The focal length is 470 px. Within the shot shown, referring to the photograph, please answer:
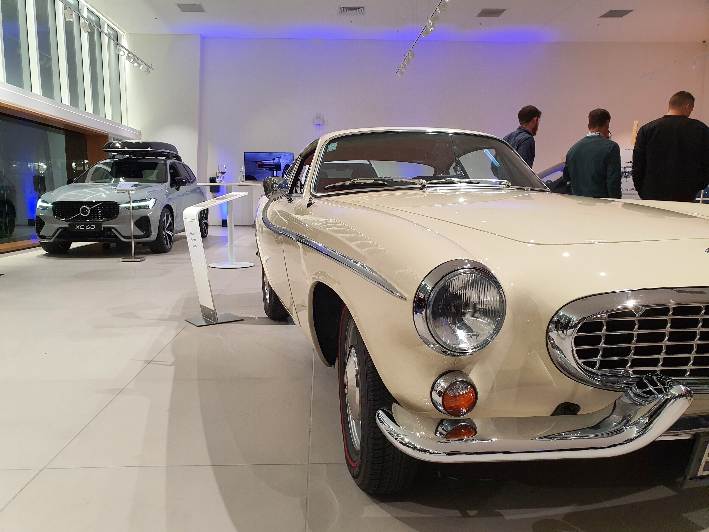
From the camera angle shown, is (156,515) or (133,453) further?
(133,453)

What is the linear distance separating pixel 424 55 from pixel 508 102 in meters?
2.47

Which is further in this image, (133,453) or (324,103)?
(324,103)

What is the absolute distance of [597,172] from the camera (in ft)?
12.2

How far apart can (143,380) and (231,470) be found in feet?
3.57

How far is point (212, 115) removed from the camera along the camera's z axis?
12.4 meters

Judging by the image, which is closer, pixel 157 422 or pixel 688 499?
pixel 688 499

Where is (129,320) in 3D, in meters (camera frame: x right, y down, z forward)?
(-1.77, 0.43, 3.71)

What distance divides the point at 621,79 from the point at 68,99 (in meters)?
13.0

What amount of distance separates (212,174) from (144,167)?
468cm

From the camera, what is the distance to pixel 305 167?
10.5ft

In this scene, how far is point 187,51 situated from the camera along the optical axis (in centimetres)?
1207

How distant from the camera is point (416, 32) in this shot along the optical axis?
11477 millimetres

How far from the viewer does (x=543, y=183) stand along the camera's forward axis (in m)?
2.59

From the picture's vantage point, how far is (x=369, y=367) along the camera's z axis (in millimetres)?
1408

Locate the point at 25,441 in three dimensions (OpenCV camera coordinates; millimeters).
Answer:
(-1339, 713, 1919)

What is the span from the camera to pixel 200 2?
384 inches

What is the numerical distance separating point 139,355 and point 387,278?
2.26 m

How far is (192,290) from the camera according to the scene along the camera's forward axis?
4.85 meters

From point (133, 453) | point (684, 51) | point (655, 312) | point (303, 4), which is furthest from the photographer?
point (684, 51)

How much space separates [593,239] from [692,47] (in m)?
14.2

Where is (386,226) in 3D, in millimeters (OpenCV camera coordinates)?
(99, -123, 1461)

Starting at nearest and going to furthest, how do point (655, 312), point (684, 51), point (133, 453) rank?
point (655, 312)
point (133, 453)
point (684, 51)
